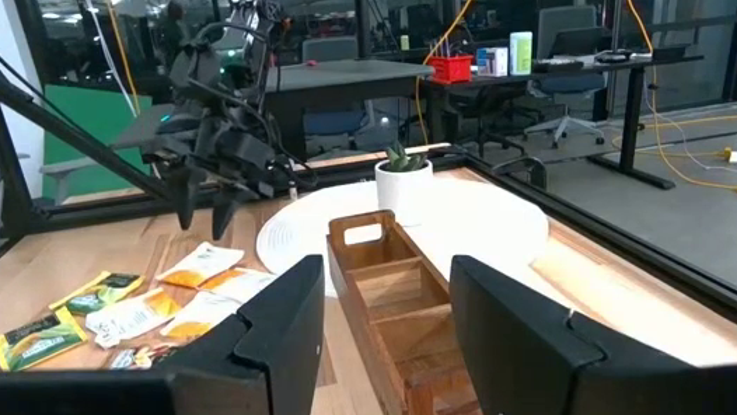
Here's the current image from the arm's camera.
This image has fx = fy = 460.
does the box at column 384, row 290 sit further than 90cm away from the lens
No
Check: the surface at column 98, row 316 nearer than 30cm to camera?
No
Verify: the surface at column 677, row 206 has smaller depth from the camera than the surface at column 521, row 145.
Yes
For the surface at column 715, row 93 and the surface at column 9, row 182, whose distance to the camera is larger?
The surface at column 715, row 93
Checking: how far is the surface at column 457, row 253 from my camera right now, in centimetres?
Approximately 52cm
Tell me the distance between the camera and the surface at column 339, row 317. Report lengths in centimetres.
Approximately 42cm
